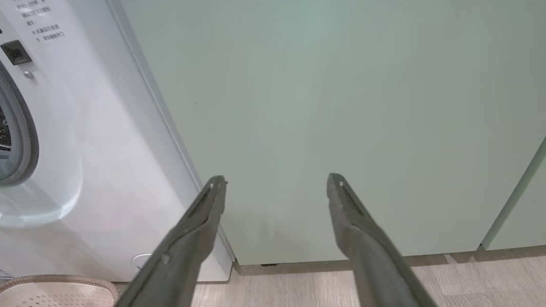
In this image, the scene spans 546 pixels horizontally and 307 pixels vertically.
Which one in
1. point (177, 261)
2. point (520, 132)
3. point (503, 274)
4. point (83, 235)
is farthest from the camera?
point (503, 274)

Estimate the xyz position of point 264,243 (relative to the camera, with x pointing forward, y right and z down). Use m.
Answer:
(0.413, -0.015, 0.147)

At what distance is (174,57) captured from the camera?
22.1 centimetres

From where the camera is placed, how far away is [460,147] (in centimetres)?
28.1

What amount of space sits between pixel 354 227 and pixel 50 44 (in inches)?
11.17

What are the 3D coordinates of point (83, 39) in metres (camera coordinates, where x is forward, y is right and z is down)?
(0.207, -0.164, -0.099)

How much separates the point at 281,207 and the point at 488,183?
27.1 cm

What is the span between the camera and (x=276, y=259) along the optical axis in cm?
44.5

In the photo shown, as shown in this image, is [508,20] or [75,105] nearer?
[508,20]

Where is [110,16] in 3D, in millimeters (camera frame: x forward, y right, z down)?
(206, -140, -118)

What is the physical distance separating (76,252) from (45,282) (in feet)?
0.22

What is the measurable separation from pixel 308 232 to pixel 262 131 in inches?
7.87

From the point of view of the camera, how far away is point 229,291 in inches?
20.34

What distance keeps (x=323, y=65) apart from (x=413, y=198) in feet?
0.76

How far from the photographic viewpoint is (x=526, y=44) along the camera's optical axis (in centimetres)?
20.7

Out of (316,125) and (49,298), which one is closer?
(316,125)

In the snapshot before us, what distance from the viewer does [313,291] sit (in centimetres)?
49.3

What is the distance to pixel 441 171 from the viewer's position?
1.001ft

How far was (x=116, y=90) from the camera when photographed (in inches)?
9.46

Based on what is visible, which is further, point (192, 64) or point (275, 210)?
point (275, 210)

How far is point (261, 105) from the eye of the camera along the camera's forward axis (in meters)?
0.25

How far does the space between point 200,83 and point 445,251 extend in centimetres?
46.7

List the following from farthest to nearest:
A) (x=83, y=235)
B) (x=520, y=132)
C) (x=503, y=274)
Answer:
(x=503, y=274)
(x=83, y=235)
(x=520, y=132)
